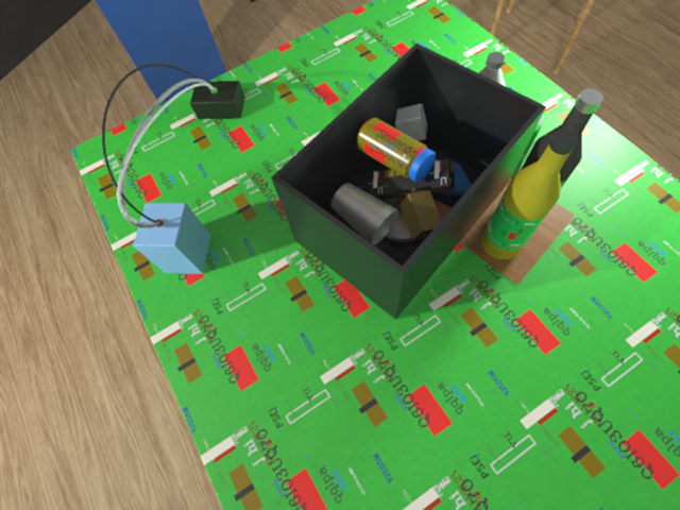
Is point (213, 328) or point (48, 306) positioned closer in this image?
point (213, 328)

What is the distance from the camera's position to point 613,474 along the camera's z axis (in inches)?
24.53

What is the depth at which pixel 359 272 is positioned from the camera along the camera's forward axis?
27.05 inches

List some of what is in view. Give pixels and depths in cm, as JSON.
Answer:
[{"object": "box", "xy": [402, 185], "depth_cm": 72.0}, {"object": "block", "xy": [420, 214], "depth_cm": 68.8}, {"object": "cup", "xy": [364, 213], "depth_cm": 67.4}, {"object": "cube", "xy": [412, 121], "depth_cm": 78.2}]

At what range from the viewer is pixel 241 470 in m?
0.665

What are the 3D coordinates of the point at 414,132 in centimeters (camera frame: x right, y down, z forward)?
(14.8, -24.2, 80.0)

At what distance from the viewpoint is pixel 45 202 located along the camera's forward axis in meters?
2.052

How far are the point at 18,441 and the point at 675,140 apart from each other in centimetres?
311.6

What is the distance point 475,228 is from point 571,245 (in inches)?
7.15

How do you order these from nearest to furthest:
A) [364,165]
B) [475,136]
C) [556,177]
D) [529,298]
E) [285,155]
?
[556,177], [529,298], [475,136], [364,165], [285,155]

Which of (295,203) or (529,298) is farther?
(529,298)

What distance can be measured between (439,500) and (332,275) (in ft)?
1.366

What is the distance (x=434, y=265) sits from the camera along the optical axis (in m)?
0.721

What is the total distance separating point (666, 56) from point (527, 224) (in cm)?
228.7

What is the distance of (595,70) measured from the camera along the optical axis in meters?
2.144

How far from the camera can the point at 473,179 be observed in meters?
0.865

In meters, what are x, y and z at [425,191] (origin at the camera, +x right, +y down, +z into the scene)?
(0.149, -0.110, 0.707)

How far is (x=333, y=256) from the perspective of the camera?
0.727 metres
